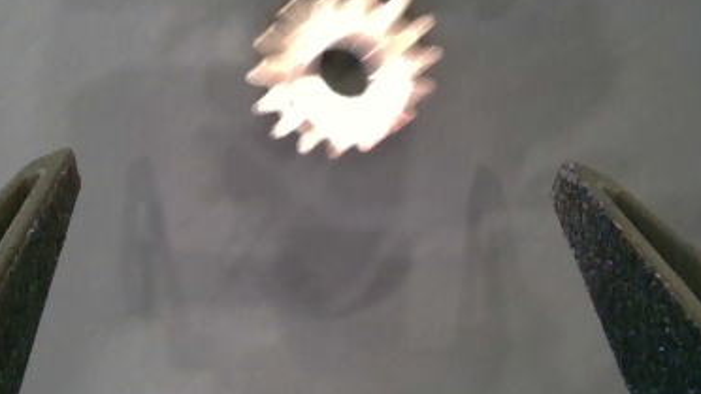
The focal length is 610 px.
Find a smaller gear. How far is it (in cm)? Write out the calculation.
Location: (345, 68)
Opposite edges: (291, 0), (394, 129)
Span in pixels = √((394 − 291)² + (129 − 0)²) = 165 px
True span ≈ 4.0 cm
Depth = focal length × true span ÷ span in pixels = 610 × 4.0 ÷ 165 = 14.8 cm
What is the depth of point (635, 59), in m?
0.167
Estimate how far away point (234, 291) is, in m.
0.211
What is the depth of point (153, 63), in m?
0.167
